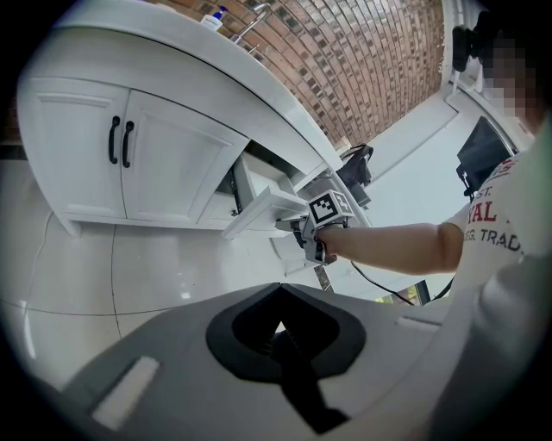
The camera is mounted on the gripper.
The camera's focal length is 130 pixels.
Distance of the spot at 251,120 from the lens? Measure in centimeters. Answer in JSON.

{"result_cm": 26.9}

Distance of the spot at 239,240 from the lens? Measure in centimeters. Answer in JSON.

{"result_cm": 92.9}

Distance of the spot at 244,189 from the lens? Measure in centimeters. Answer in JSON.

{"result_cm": 33.9}

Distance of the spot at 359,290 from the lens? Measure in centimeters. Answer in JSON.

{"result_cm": 112.5}

